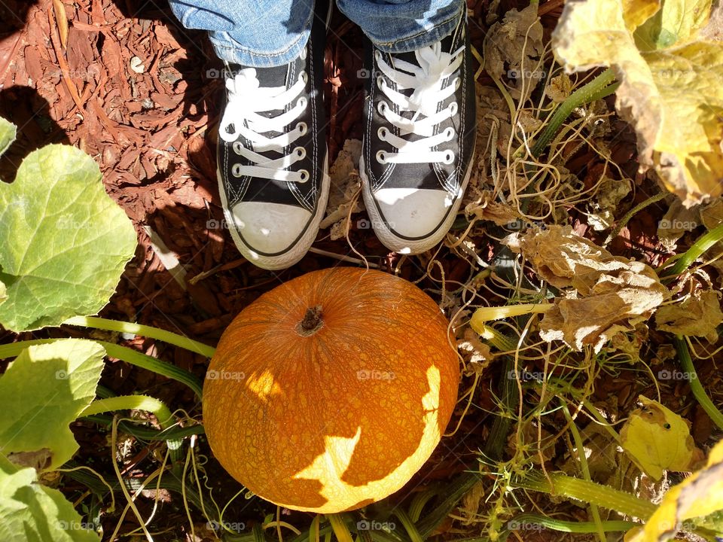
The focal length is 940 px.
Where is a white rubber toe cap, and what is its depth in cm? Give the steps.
Pixel: (269, 226)
Opposite edges: (233, 223), (303, 229)
Apparent span = √((303 - 233)² + (229 - 223)²) = 70 px
Physical span ≈ 6.4 cm
Depth = focal length · physical span / apparent span = 940 · 6.4 / 70 = 85.9 cm
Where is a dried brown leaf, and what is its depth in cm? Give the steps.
Pixel: (589, 287)
Opposite edges: (510, 236), (640, 322)
Apparent span = √((640 - 510)² + (322 - 236)²) = 156 px
Physical span ≈ 11.9 cm
Depth = focal length · physical span / apparent span = 940 · 11.9 / 156 = 71.7 cm
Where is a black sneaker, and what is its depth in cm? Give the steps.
Pixel: (418, 141)
Opposite edges: (402, 251), (463, 14)
Apparent span = √((463 - 402)² + (251 - 14)²) = 245 px
Physical span ≈ 22.7 cm
Depth = focal length · physical span / apparent span = 940 · 22.7 / 245 = 87.1 cm
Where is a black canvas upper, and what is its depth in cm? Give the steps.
Pixel: (457, 123)
Opposite edges: (392, 229), (463, 16)
Apparent span = √((463 - 392)² + (229 - 16)²) = 225 px
Physical span ≈ 21.1 cm
Depth = focal length · physical span / apparent span = 940 · 21.1 / 225 = 88.2 cm
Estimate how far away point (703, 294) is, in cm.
81.7
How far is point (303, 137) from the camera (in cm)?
88.4
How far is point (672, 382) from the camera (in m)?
0.908
